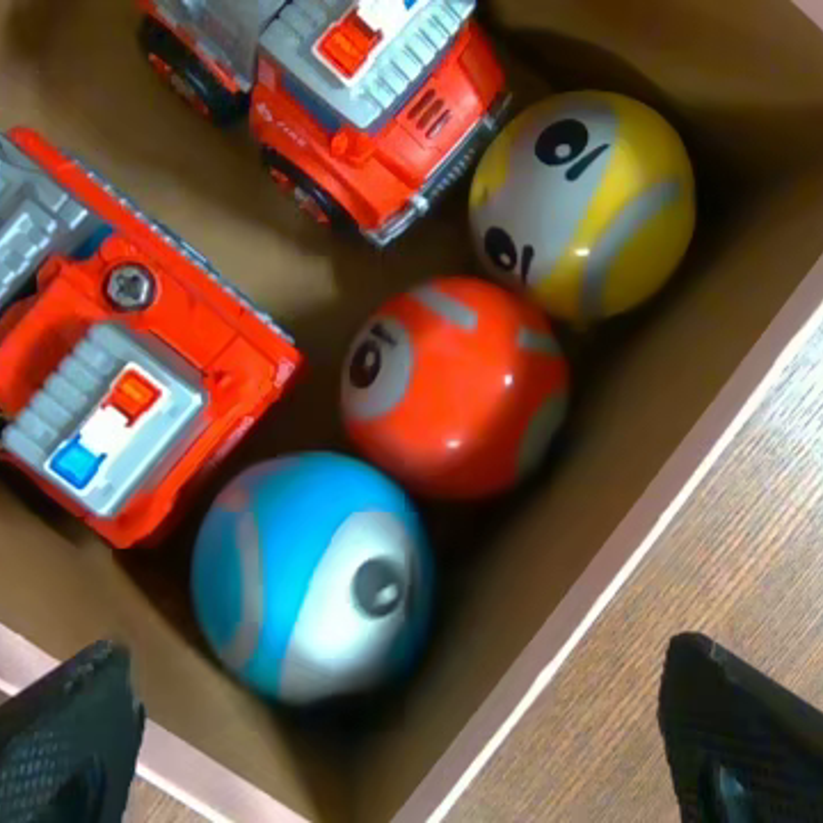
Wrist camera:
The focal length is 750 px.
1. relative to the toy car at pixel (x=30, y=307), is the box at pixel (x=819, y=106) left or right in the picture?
right
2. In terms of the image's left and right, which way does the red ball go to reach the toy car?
left
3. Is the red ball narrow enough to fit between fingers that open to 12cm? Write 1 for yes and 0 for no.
1
